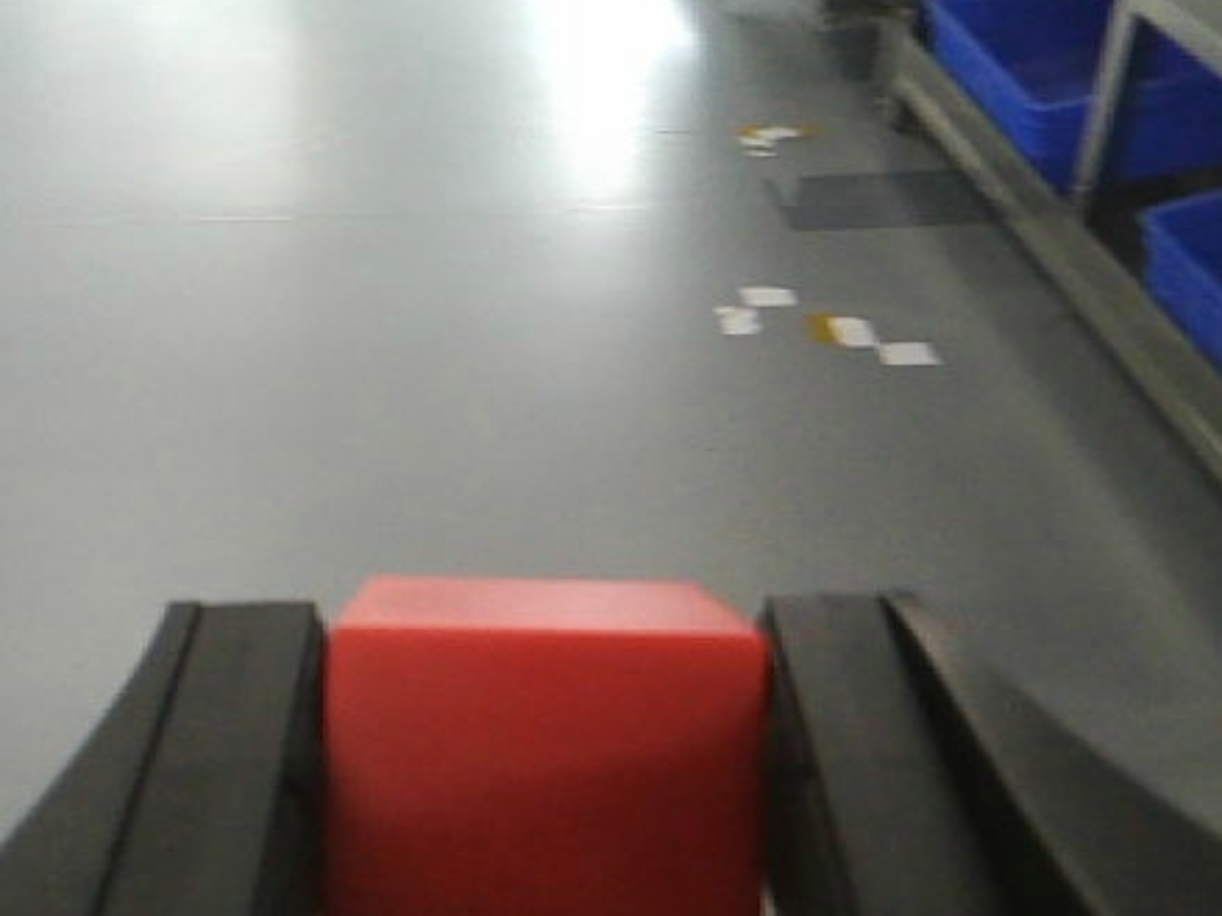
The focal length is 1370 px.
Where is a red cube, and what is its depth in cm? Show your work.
Pixel: (544, 836)
Endpoints: (333, 802), (759, 810)
Span in pixels = sqrt((759 - 333)^2 + (810 - 802)^2) = 426 px
Actual span ≈ 3.1 cm
Depth = focal length * actual span / span in pixels = 1370 * 3.1 / 426 = 10.0 cm
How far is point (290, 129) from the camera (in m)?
2.384
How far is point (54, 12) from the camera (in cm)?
278.9
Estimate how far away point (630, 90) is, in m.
2.540
